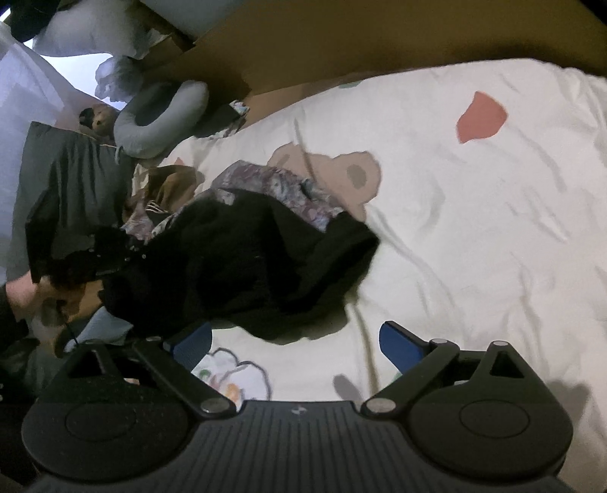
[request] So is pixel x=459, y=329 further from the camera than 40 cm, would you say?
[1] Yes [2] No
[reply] 2
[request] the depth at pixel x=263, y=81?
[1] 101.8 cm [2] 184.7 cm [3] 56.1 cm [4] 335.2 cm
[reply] 3
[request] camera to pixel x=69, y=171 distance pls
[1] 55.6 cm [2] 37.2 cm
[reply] 1
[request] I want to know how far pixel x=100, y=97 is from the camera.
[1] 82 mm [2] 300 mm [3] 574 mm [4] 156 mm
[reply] 3
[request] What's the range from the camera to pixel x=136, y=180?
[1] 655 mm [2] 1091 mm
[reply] 1
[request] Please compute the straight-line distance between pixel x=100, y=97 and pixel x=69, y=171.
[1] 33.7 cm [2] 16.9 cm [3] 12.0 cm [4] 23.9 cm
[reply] 4
